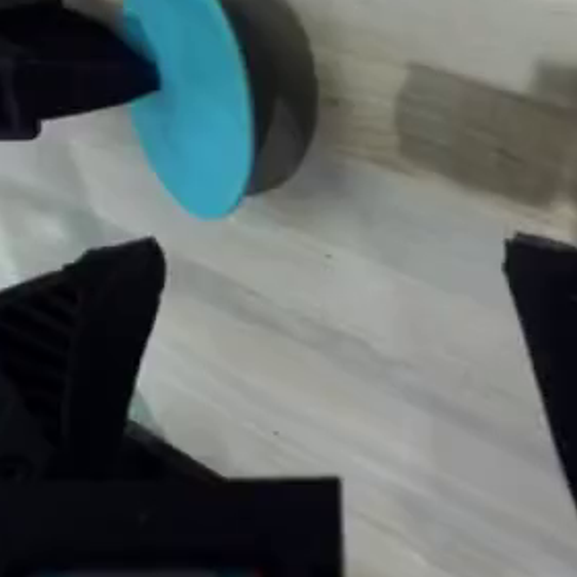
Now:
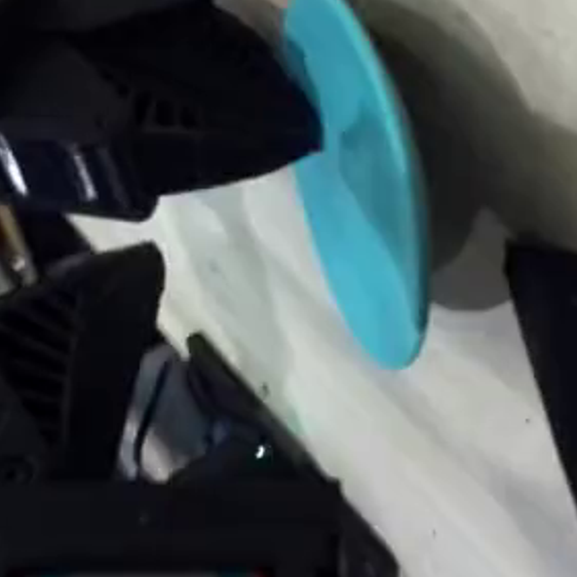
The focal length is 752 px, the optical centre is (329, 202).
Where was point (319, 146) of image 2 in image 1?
[157, 87]
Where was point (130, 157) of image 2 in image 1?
[26, 78]
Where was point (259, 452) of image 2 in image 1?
hidden
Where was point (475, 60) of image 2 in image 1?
out of view
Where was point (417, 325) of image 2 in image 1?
[248, 148]
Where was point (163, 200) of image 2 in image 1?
out of view
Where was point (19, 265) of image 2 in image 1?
out of view
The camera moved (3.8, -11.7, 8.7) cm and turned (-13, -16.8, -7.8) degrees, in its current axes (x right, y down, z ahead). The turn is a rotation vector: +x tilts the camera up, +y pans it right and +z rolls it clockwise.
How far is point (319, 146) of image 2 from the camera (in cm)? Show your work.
Same point in image 1: (157, 87)
Lens distortion: small
Without the rotation = (157, 87) rotated by (13, 16.8, 7.8) degrees = (407, -102)
Shift in y = -102 − 146 = -248 px
Pixels from centre = -102 − 202 = -304 px
Depth = (focal length × move down − pixels from centre × move ahead) ÷ shift = (752 × (-11.7) − (-304) × 8.7) ÷ (-248) = (-8798.4 − (-2644.8)) ÷ (-248) = -6153.6 ÷ (-248) = 24.8 cm
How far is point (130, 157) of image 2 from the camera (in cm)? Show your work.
Same point in image 1: (26, 78)
Lens distortion: small
Without the rotation = (26, 78) rotated by (13, 16.8, 7.8) degrees = (280, -119)
Shift in y = -119 − 157 = -276 px
Pixels from centre = -119 − 202 = -321 px
Depth = (focal length × move down − pixels from centre × move ahead) ÷ shift = (752 × (-11.7) − (-321) × 8.7) ÷ (-276) = (-8798.4 − (-2792.7)) ÷ (-276) = -6005.7 ÷ (-276) = 21.8 cm
